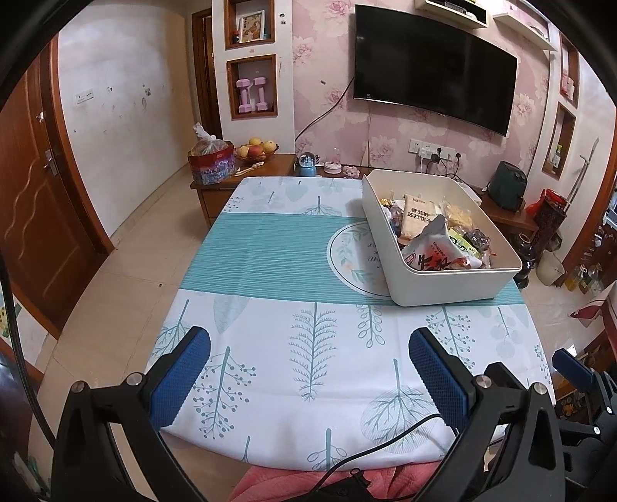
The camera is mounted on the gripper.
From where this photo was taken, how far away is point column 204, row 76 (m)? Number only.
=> 1.967
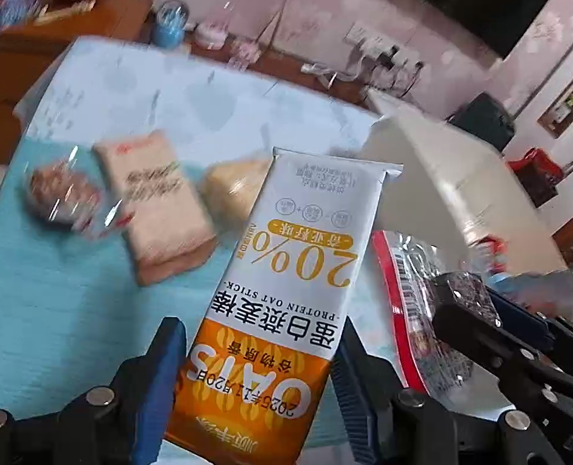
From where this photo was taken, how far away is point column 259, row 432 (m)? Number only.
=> 0.090
